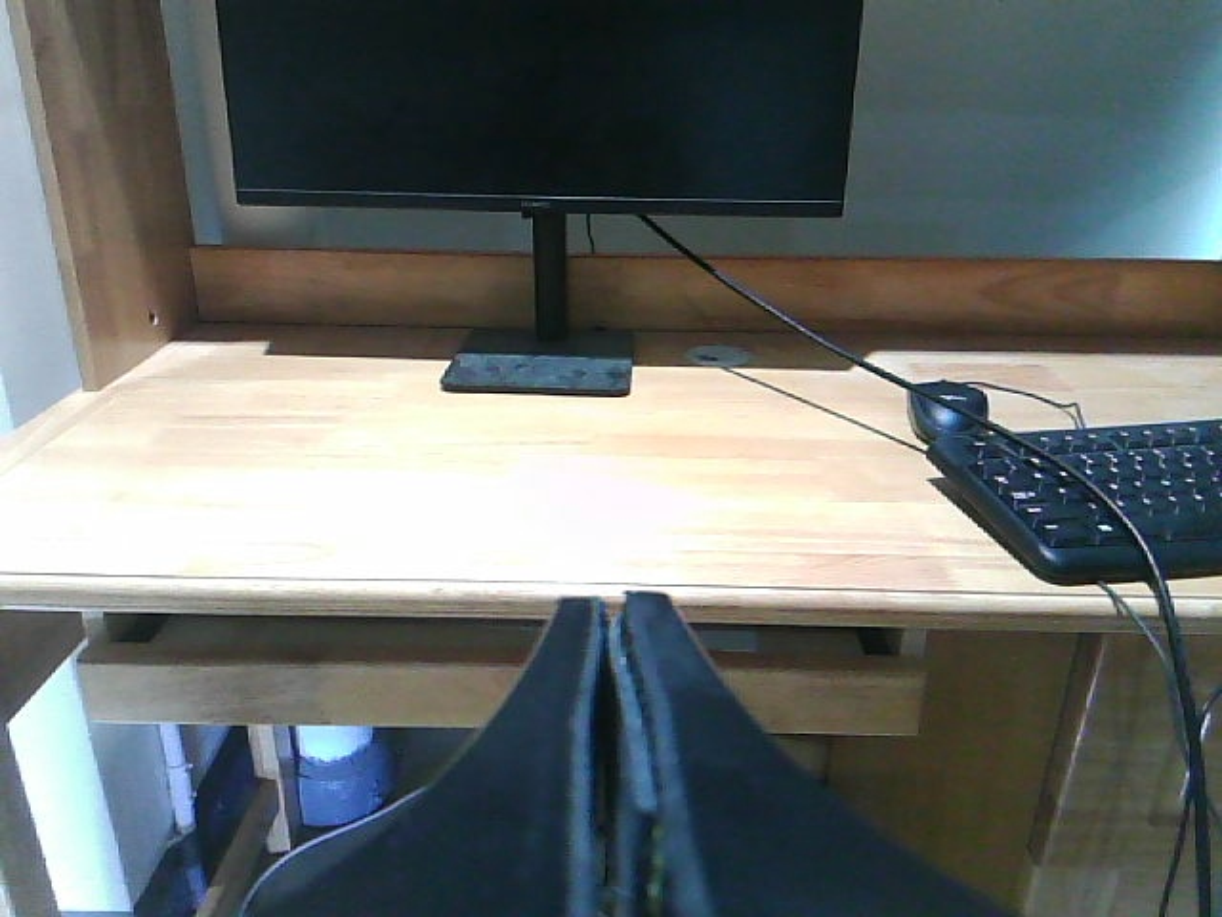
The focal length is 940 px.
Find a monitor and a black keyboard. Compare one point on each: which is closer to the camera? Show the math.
Monitor: pixel (537, 98), depth ≈ 80.6 cm
Black keyboard: pixel (1108, 488), depth ≈ 62.6 cm
Depths: 62.6 < 80.6
Answer: black keyboard
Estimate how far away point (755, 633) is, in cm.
60.3
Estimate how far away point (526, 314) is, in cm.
103.0
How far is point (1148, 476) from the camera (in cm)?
63.8
